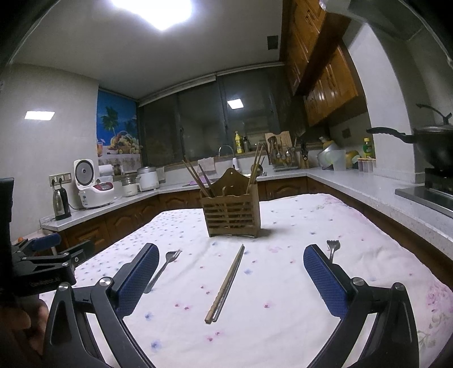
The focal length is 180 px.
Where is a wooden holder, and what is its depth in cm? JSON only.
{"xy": [228, 215], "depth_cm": 45.9}
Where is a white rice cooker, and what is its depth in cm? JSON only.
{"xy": [147, 179], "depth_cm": 183.9}
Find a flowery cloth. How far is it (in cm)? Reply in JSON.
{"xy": [274, 321], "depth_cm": 17.0}
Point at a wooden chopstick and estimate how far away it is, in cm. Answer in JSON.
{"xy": [224, 290], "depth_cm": 24.9}
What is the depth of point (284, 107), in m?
1.915
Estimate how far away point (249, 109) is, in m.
2.027
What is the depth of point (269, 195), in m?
1.450
